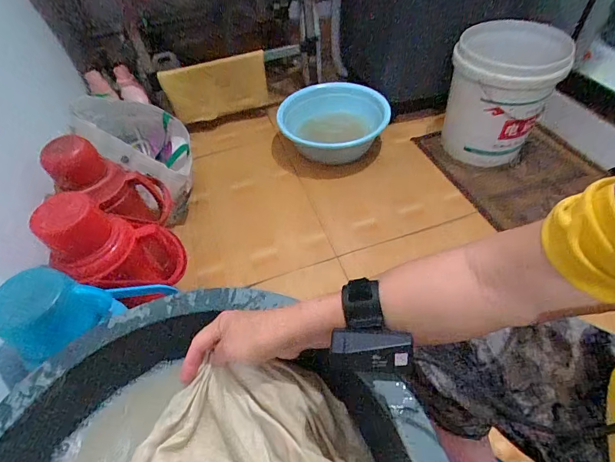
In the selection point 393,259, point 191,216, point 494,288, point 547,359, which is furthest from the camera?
point 191,216

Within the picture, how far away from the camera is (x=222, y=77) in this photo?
4.081 feet

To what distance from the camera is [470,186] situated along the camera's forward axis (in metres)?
1.12

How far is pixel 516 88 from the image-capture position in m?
0.90

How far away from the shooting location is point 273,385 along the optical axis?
368 millimetres

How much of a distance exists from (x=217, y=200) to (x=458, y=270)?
92.1 centimetres

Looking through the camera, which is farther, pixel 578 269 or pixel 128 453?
pixel 128 453

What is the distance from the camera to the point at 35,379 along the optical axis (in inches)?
15.52

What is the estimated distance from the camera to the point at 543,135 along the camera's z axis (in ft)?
3.39

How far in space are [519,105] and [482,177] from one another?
236 mm

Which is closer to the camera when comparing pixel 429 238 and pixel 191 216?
pixel 429 238

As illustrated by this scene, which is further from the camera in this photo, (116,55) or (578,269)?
(116,55)

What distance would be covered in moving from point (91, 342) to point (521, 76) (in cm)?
107.3

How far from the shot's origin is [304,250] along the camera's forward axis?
99.1 centimetres

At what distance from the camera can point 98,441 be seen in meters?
0.42

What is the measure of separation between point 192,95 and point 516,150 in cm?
110.3

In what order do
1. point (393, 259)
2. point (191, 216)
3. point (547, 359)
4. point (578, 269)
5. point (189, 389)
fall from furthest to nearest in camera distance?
point (191, 216) → point (393, 259) → point (189, 389) → point (547, 359) → point (578, 269)

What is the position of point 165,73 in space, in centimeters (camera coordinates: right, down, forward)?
(-47.9, -52.8, 119.4)

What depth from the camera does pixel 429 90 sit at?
1.19m

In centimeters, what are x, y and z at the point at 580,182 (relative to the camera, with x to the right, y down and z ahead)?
(81.4, -14.3, 105.7)

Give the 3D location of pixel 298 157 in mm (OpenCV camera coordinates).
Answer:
(-31, -250, 1208)

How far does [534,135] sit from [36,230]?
1223mm

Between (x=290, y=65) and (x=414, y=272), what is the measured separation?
131.0cm
